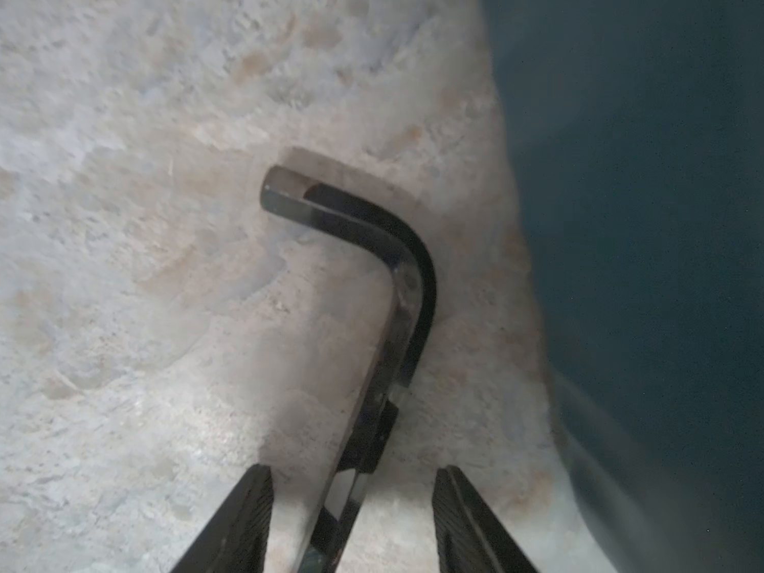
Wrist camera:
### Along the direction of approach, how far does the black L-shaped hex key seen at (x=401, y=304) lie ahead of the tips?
15 mm.

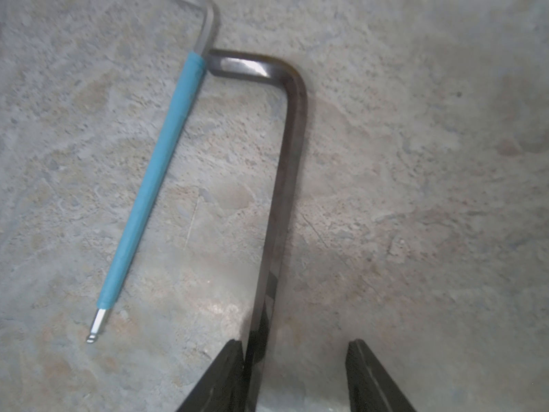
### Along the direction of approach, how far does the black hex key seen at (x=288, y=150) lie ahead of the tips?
32 mm.

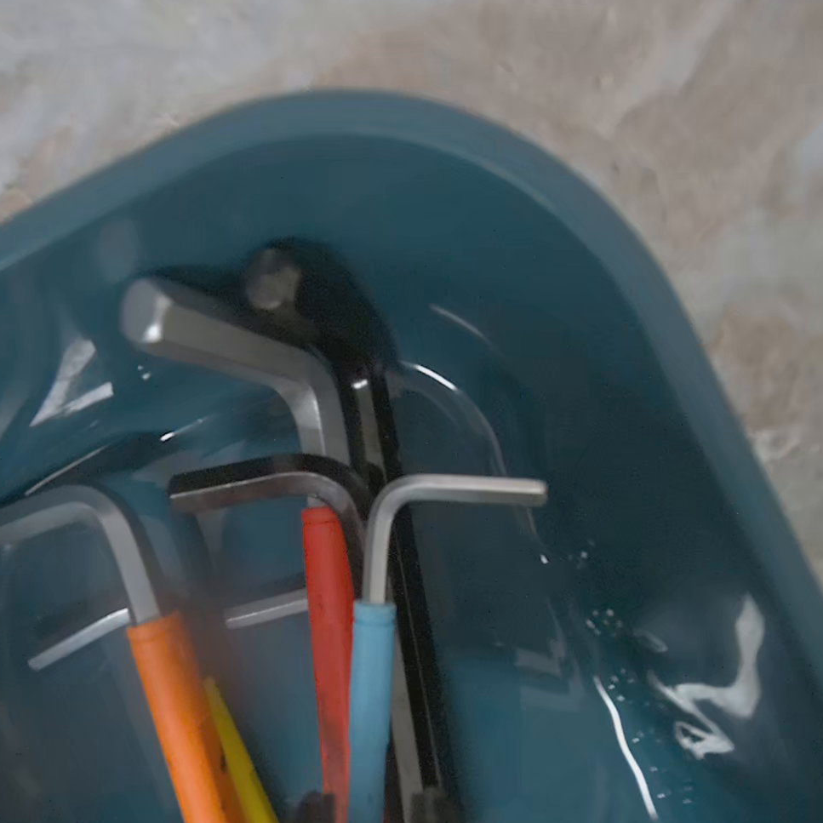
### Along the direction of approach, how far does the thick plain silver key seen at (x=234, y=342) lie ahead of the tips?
31 mm.

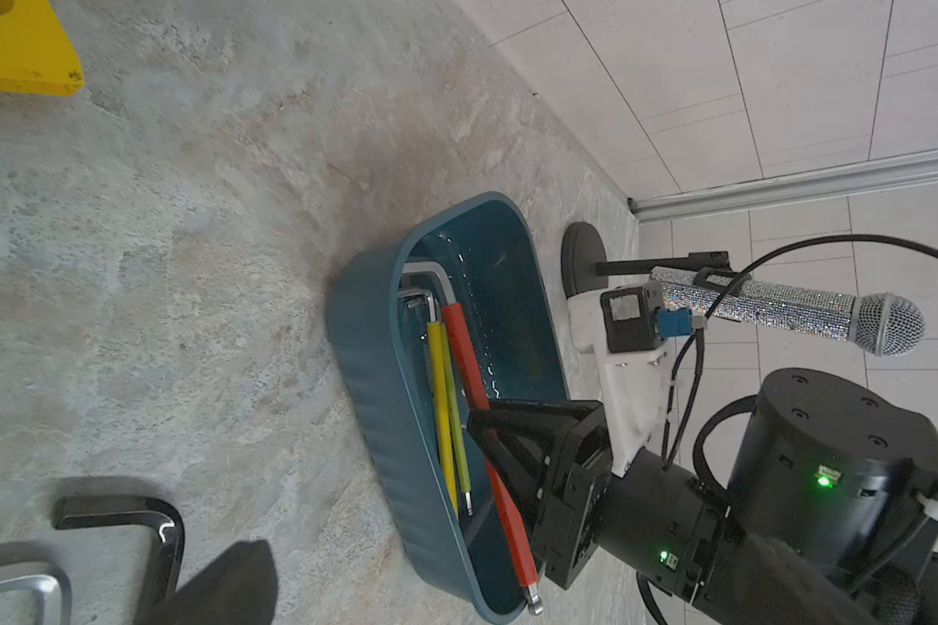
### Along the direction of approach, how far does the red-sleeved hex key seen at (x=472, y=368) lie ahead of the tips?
229 mm.

